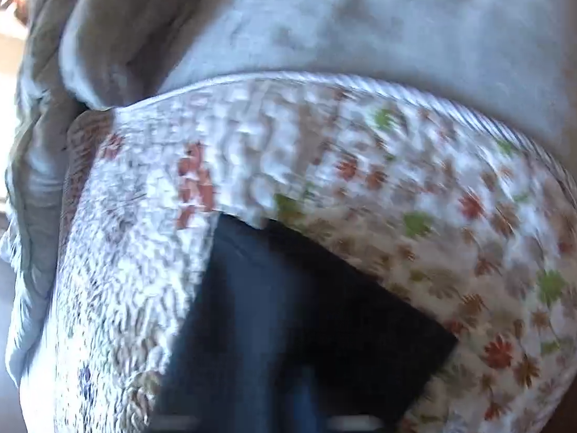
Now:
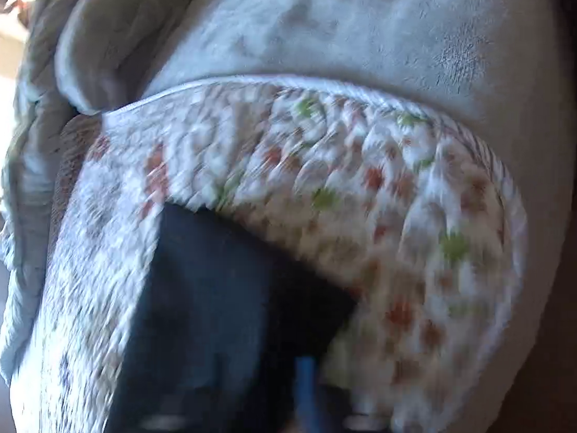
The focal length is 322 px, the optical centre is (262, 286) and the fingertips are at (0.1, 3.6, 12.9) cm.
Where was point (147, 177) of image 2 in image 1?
[182, 180]
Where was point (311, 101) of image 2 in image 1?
[389, 110]
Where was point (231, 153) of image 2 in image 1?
[296, 161]
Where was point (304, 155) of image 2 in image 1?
[387, 172]
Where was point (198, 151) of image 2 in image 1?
[252, 156]
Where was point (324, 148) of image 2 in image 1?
[412, 166]
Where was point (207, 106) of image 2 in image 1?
[255, 104]
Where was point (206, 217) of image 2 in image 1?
[274, 234]
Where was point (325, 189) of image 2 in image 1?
[417, 213]
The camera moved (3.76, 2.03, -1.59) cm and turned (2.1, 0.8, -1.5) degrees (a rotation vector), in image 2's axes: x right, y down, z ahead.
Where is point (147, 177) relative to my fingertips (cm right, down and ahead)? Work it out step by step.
Same point in image 1: (182, 180)
Lens distortion: too large to triangulate
Depth ≈ 27.9 cm
Right of the camera ≈ -10.9 cm
Down from the camera ≈ -10.4 cm
Offset = (right, down, depth) − fingertips = (-10.9, -10.4, 27.9) − (0.1, 3.6, 12.9) = (-11.0, -14.0, 15.0) cm
Would the fingertips close on that exact spot? no
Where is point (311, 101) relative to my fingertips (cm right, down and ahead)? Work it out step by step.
Same point in image 1: (389, 110)
Lens distortion: too large to triangulate
Depth ≈ 15.6 cm
Right of the camera ≈ 2.8 cm
Down from the camera ≈ -10.3 cm
Offset = (right, down, depth) − fingertips = (2.8, -10.3, 15.6) − (0.1, 3.6, 12.9) = (2.7, -13.9, 2.7) cm
Would the fingertips close on that exact spot? no
